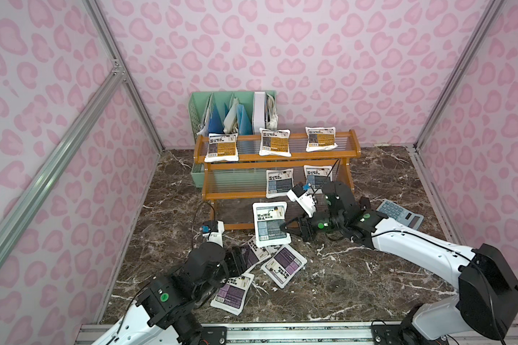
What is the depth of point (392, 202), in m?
1.032
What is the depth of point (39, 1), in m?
0.658
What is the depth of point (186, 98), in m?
1.064
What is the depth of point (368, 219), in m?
0.620
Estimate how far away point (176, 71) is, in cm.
99.5
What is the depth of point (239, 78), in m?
1.026
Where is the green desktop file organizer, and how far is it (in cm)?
(241, 113), 99.1 cm
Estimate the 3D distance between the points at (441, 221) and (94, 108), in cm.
123.0
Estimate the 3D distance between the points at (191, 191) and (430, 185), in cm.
98.8
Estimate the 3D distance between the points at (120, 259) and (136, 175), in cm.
33.0
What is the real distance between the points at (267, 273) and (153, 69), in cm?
82.4
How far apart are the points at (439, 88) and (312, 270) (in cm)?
84.3
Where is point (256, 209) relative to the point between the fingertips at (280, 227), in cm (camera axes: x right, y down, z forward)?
-6.9, -5.0, 1.0
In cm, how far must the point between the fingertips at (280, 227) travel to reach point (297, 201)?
10.5
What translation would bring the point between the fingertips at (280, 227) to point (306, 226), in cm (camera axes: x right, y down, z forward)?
6.6, -2.0, -8.1
